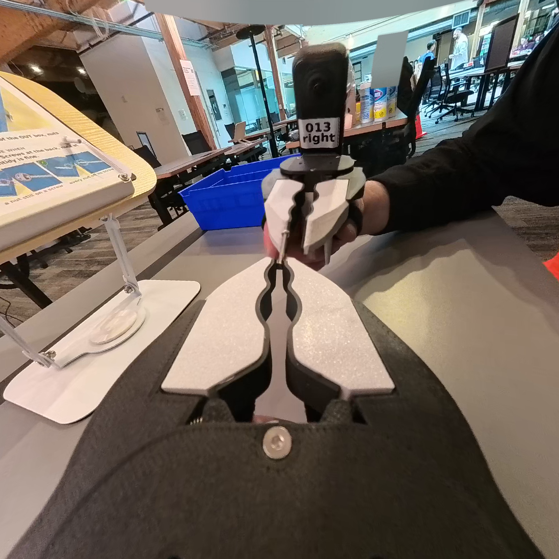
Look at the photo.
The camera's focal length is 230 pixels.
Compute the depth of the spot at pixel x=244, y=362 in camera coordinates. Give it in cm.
about 7 centimetres

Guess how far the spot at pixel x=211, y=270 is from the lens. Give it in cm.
about 42 centimetres

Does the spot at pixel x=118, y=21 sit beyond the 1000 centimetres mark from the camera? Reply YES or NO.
NO

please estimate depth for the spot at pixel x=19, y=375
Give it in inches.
about 12 inches

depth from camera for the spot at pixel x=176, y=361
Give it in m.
about 0.07 metres

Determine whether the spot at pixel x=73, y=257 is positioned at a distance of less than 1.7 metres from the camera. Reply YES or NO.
NO

